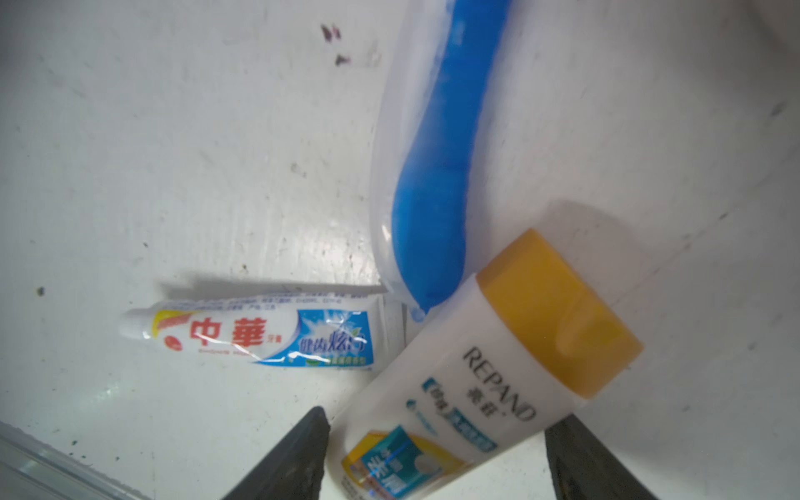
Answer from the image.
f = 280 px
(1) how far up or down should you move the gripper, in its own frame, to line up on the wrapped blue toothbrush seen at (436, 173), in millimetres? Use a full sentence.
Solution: In the gripper's frame, the vertical correction needed to align with the wrapped blue toothbrush seen at (436, 173) is 74 mm up.
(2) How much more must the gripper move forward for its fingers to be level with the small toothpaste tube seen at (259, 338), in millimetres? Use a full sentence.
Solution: The forward distance from the fingertips along the approach axis to the small toothpaste tube seen at (259, 338) is 11 mm.
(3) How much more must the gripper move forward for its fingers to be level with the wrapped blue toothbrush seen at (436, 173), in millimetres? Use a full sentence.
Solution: The forward distance from the fingertips along the approach axis to the wrapped blue toothbrush seen at (436, 173) is 13 mm.
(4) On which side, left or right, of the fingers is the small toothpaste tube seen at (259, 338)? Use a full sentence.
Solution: In this image, the small toothpaste tube seen at (259, 338) sits on the gripper's left.
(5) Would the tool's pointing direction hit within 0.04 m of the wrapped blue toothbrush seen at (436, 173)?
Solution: no
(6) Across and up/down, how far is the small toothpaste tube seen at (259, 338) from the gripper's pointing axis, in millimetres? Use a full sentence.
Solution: To line the gripper up with the small toothpaste tube seen at (259, 338) in its own frame, it should move 56 mm left and 24 mm up.
